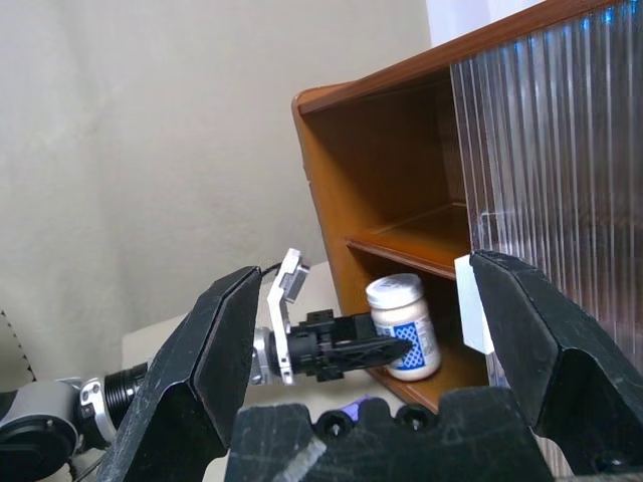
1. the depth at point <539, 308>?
7.5 cm
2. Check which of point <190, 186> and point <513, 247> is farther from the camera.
Point <190, 186>
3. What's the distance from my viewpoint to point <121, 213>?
77.3 cm
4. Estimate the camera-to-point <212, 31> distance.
77.0 cm
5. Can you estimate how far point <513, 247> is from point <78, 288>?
80.3 cm
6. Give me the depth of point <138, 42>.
73.3 cm
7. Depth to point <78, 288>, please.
76.9 cm
